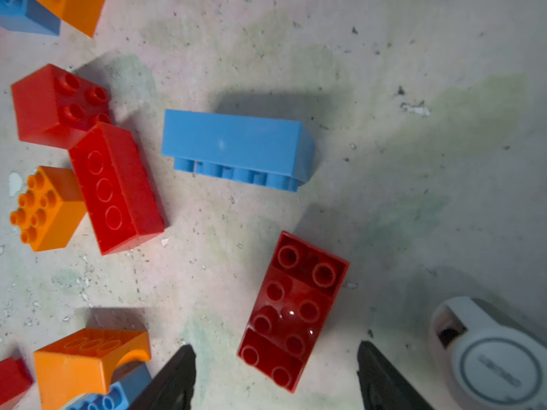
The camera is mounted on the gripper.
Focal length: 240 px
In which direction, left or right, would the white gadget travel across the frame if it were brought toward the middle?
A) left
B) right
A
Cutting the photo along a vertical line between the white gadget and the blue brick at pixel (237, 149), which half, right or left, would the white gadget end up in?
A) right
B) left
A
Rotating the picture 90 degrees counterclockwise, which would sit farther left, the white gadget or the blue brick at pixel (237, 149)?
A) the white gadget
B) the blue brick
B
